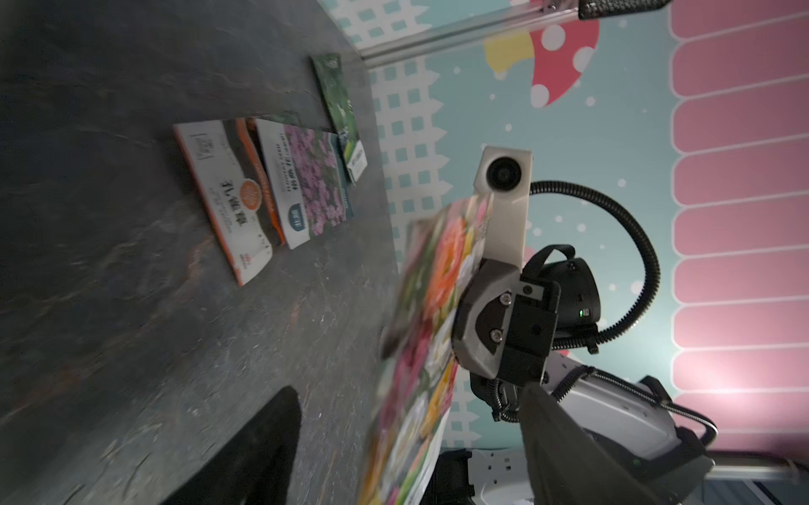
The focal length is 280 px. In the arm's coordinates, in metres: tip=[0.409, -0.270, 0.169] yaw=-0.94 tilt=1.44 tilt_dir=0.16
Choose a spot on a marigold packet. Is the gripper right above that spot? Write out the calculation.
Marigold packet: at (217, 146)
Spot straight below the gripper: (95, 419)
Error right in the picture ~ -0.018 m, ignoring height (the point only appears right of the landing spot because of the viewpoint)
Error up in the picture ~ 0.160 m
Picture right, in the arm's axes = (cos(yaw), sin(yaw)) = (cos(-0.94), sin(-0.94)) = (0.590, -0.808)
Picture up, in the arm's axes = (-sin(yaw), cos(yaw)) = (0.808, 0.590)
Move = error right * picture right + error up * picture up = -0.018 * (0.590, -0.808) + 0.160 * (0.808, 0.590) = (0.119, 0.109) m
Target = tip + move = (0.409, -0.270) + (0.119, 0.109) = (0.528, -0.161) m
Length of the move = sqrt(0.119**2 + 0.109**2) = 0.161 m
Lined up (within 0.02 m)? 0.161 >= 0.02, so no
